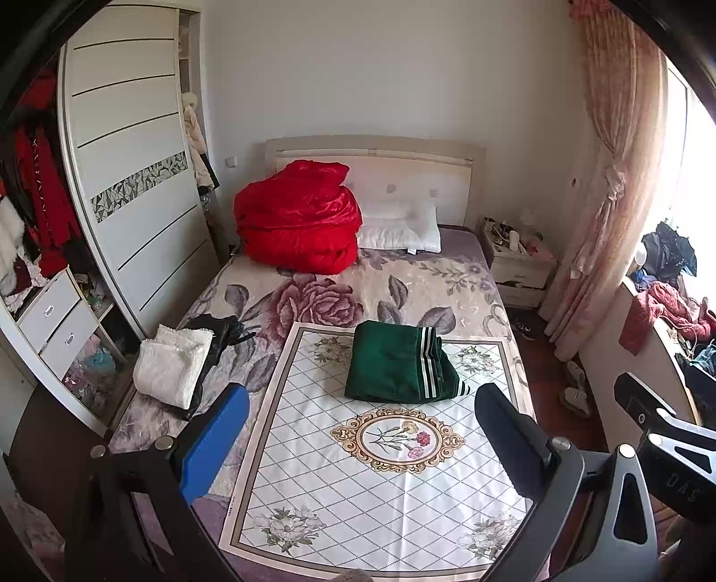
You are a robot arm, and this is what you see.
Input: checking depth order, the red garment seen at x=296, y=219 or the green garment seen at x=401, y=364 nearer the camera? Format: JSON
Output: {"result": "green garment"}
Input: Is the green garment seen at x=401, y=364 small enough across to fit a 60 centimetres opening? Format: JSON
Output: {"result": true}
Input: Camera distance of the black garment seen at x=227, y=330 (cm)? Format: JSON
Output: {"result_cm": 103.1}
